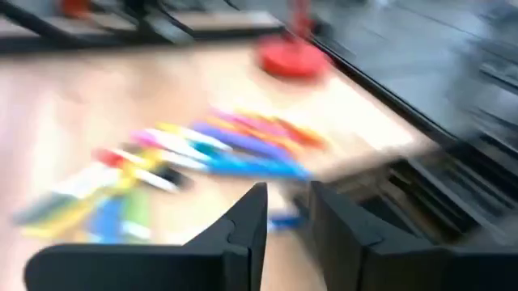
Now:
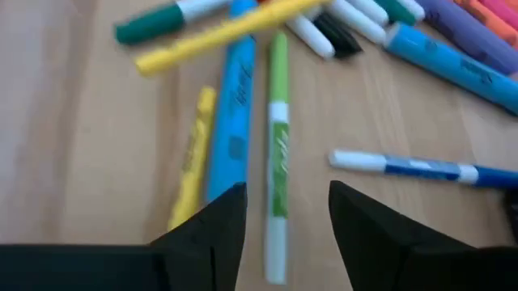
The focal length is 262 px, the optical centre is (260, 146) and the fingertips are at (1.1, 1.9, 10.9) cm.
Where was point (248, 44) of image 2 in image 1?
[119, 202]
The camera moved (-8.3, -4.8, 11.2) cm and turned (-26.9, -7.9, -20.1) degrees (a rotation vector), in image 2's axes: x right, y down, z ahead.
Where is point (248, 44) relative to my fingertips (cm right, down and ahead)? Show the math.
In image 1: (119, 202)
Lens distortion: small
With the camera's turn undone = (119, 202) rotated by (26.9, 7.9, 20.1) degrees = (168, 33)
Disparity in x = 168 - 248 = -80 px
Pixels from centre = 168 - 260 = -92 px
Depth = (focal length * move right - pixels from centre * move ahead) / disparity = (262 * (-8.3) - (-92) * 11.2) / (-80) = (-2174.6 - (-1030.4)) / (-80) = -1144.2 / (-80) = 14.3 cm
Right of the camera = (x - centre x) * depth / focal length = (248 - 260) * 14.3 / 262 = -0.7 cm
Down from the camera = (y - centre y) * depth / focal length = (44 - 146) * 14.3 / 262 = -5.6 cm
Offset = (right, down, depth) - fingertips = (-0.7, -5.6, 14.3) - (1.1, 1.9, 10.9) = (-1.8, -7.5, 3.4) cm
Would the fingertips close on that exact spot? no
